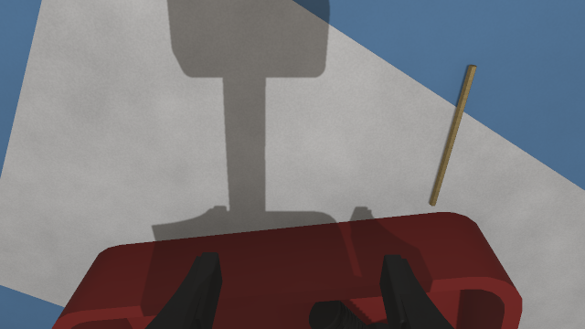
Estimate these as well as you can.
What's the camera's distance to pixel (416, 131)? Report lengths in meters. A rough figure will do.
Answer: ~0.16 meters
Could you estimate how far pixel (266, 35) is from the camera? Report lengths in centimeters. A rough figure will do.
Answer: ~14 centimeters
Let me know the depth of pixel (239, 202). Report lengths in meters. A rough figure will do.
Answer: ~0.18 meters
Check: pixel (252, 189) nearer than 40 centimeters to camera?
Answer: yes
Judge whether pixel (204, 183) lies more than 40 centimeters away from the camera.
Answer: no
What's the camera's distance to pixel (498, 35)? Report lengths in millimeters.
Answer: ~139 millimeters
